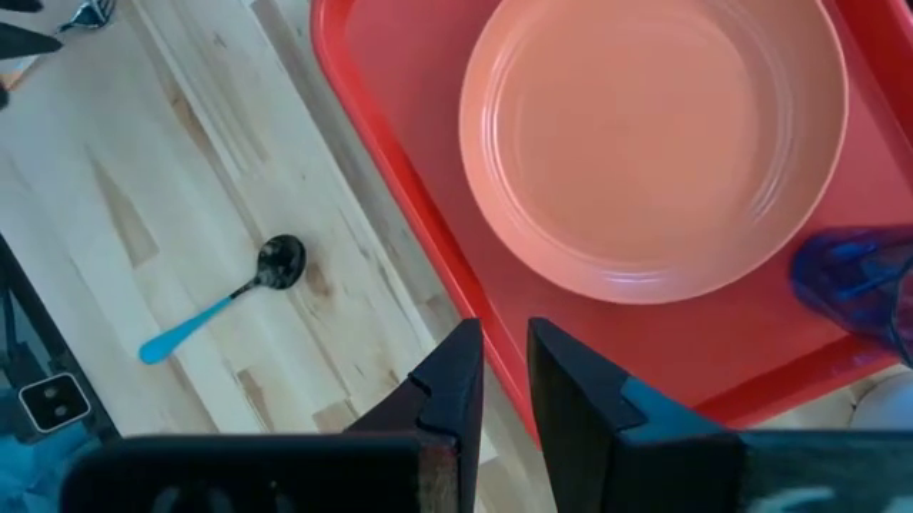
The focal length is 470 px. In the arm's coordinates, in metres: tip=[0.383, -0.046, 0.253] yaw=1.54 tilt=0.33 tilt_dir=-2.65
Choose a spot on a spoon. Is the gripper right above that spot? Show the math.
Spoon: pixel (283, 255)
Spot straight below the gripper: (534, 260)
Offset right in the image ≈ -0.199 m
Offset up in the image ≈ 0.000 m
Image right, in the arm's axes = (cos(yaw), sin(yaw)) = (cos(1.54), sin(1.54)) = (0.031, 1.000)
Image up, in the arm's axes = (-sin(yaw), cos(yaw)) = (-1.000, 0.031)
Move = offset right × image right + offset up × image up = -0.199 × (0.031, 1.000) + 0.000 × (-1.000, 0.031) = (-0.006, -0.199) m
Target = tip + move = (0.383, -0.046) + (-0.006, -0.199) = (0.377, -0.245) m
Length of the move = √((-0.006)² + (-0.199)²) = 0.199 m
Lined up (within 0.02 m)? 0.199 ≥ 0.02, so no
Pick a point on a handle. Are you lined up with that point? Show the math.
Handle: pixel (157, 349)
Spot straight below the gripper: (534, 260)
Offset right in the image ≈ -0.338 m
Offset up in the image ≈ -0.088 m
Image right, in the arm's axes = (cos(yaw), sin(yaw)) = (cos(1.54), sin(1.54)) = (0.031, 1.000)
Image up, in the arm's axes = (-sin(yaw), cos(yaw)) = (-1.000, 0.031)
Move = offset right × image right + offset up × image up = -0.338 × (0.031, 1.000) + (-0.088) × (-1.000, 0.031) = (0.078, -0.341) m
Target = tip + move = (0.383, -0.046) + (0.078, -0.341) = (0.461, -0.387) m
Length of the move = √(0.078² + (-0.341)²) = 0.350 m
Lined up (within 0.02 m)? 0.350 ≥ 0.02, so no
